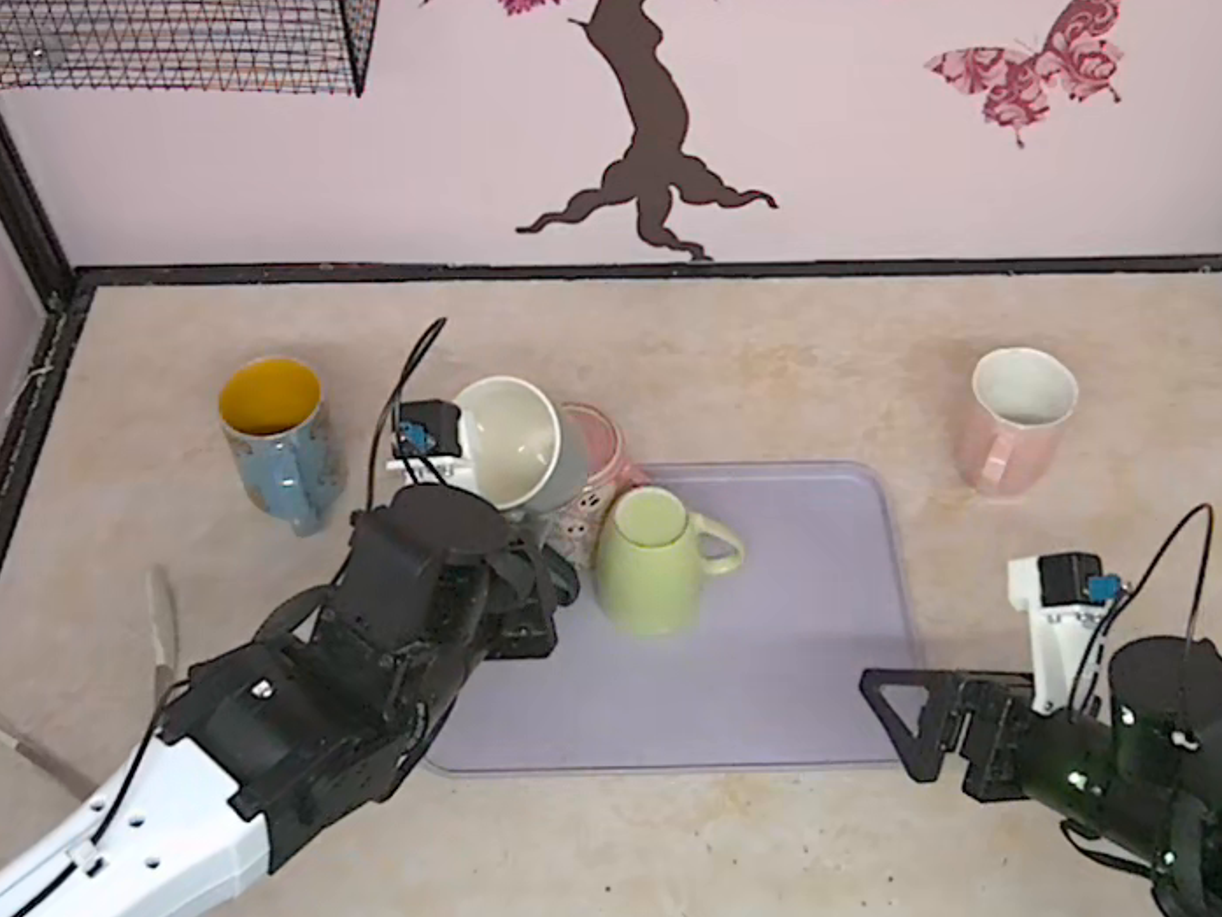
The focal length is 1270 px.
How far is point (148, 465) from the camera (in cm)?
109.4
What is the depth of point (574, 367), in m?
1.17
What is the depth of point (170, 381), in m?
1.17
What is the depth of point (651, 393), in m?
1.14
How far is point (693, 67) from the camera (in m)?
1.12
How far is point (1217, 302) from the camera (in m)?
1.22
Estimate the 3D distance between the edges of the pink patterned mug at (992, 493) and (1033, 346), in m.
0.13
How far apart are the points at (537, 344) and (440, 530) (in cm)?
63.2
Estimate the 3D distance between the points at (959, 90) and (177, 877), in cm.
93.3
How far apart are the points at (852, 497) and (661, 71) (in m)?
0.41
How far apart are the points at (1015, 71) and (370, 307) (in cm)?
63.6
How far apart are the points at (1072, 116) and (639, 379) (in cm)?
46.5
